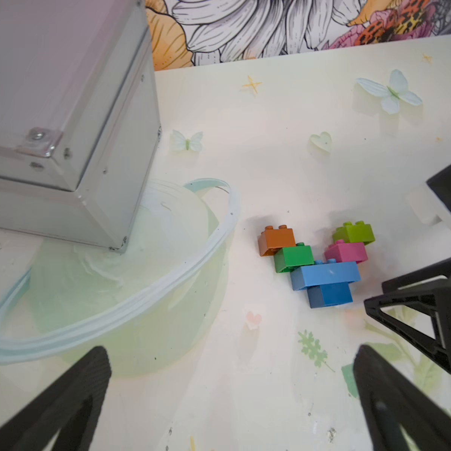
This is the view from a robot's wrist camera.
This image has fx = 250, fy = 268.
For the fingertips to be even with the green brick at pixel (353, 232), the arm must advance 19.7 centimeters.
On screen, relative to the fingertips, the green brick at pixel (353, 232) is higher.
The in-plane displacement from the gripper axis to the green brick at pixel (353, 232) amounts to 14.1 centimeters to the right and 6.1 centimeters down.
